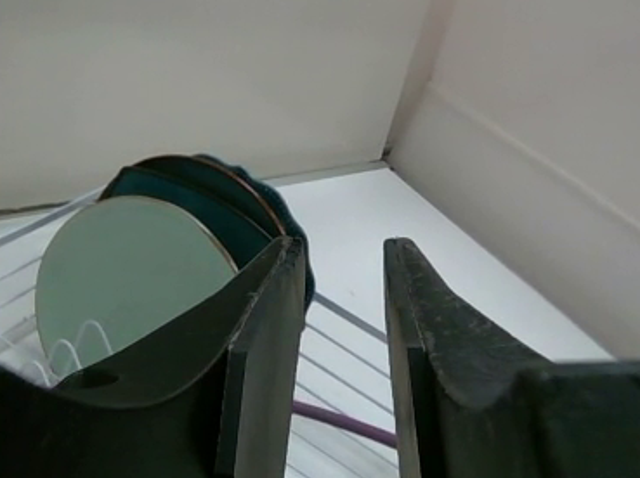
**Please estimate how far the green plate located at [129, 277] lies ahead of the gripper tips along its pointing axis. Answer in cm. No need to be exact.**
Looks like 19 cm.

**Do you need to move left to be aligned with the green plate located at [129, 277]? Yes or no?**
yes

